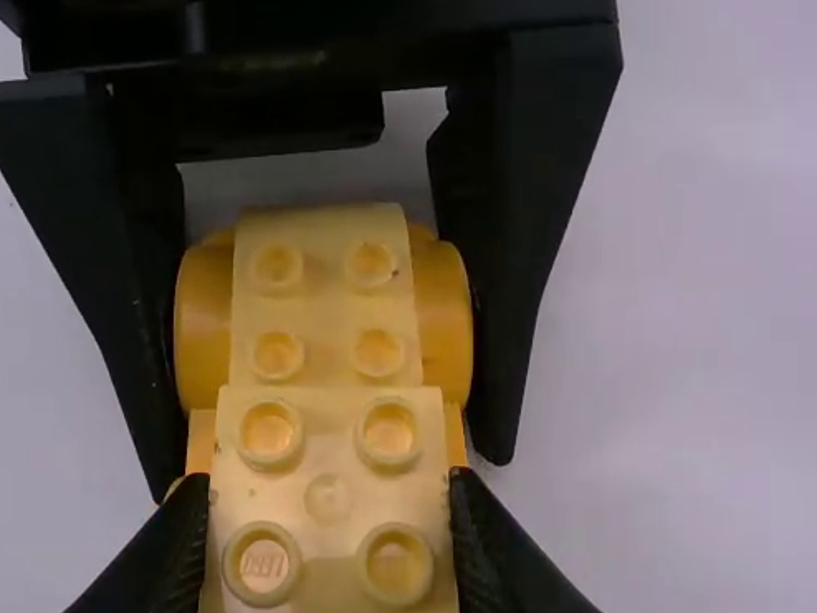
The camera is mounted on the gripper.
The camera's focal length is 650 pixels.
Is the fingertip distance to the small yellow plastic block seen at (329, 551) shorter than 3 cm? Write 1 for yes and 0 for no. 1
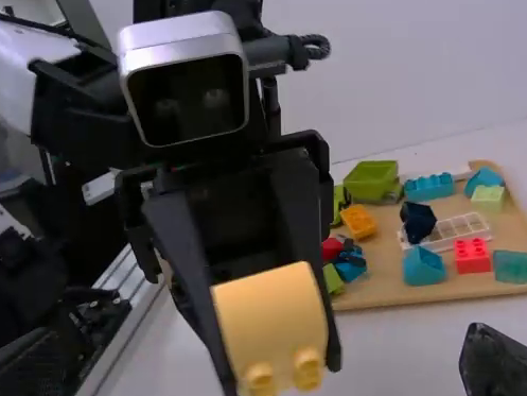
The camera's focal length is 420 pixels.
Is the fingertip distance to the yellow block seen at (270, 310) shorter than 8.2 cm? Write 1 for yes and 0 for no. 1
